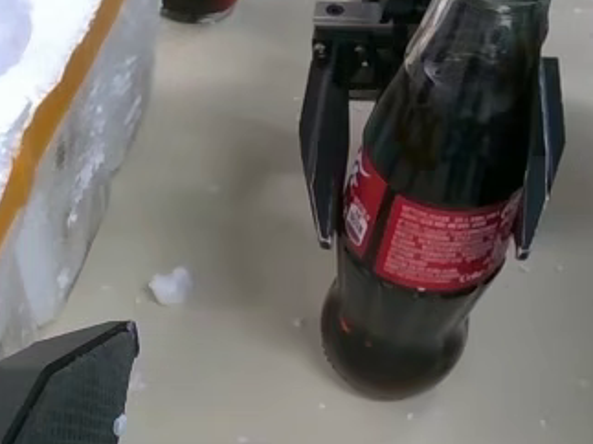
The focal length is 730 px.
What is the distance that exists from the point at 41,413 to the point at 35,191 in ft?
0.517

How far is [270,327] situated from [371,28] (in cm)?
11.5

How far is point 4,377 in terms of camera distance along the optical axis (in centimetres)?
7.6

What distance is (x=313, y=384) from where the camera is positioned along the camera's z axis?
26.5 cm

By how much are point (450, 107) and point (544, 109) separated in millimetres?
28

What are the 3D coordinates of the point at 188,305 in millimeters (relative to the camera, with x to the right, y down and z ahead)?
(-41, 32, 280)

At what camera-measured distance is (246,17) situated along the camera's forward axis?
0.400 meters

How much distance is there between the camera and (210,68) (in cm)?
36.8

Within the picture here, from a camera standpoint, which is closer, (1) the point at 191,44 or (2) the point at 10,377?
(2) the point at 10,377

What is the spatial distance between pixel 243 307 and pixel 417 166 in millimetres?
116

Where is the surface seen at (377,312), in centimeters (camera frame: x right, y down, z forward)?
(2.6, 2.9, 23.0)

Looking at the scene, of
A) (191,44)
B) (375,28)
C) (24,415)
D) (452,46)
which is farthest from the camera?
(191,44)

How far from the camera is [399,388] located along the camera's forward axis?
25.9 centimetres

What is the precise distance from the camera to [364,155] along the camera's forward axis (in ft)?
0.677

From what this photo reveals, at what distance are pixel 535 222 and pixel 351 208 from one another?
0.053m

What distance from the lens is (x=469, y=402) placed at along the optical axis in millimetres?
267

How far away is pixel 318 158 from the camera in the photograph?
0.228 metres

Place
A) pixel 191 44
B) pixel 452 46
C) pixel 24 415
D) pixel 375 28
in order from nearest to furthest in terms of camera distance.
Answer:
1. pixel 24 415
2. pixel 452 46
3. pixel 375 28
4. pixel 191 44

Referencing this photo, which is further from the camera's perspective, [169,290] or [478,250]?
[169,290]

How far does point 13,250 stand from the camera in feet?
0.709

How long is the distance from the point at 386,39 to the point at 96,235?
138 mm

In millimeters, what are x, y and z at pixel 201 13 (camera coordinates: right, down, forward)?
(-49, -107, 385)

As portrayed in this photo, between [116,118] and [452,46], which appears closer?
[452,46]
